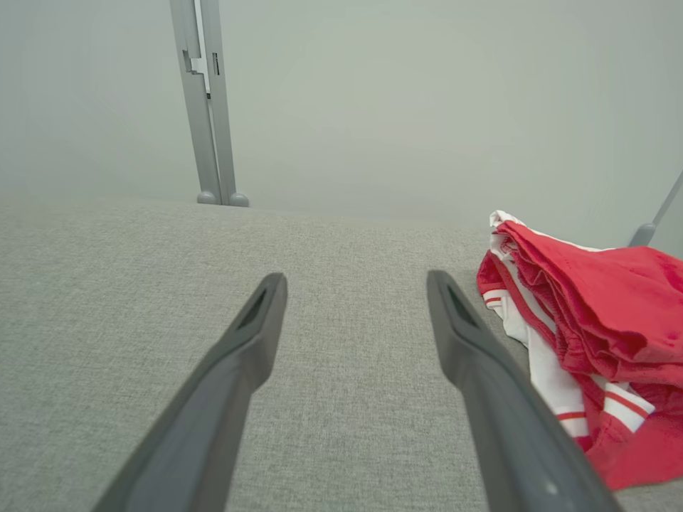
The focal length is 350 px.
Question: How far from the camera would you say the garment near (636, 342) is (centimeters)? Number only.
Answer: 17.0

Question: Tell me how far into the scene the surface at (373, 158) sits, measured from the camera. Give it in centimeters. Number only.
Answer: 70.6

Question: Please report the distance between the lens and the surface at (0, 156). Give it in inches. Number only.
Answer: 27.6

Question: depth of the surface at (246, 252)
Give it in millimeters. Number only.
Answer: 325

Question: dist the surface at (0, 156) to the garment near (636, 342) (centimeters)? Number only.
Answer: 103.6

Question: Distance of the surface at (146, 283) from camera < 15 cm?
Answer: no

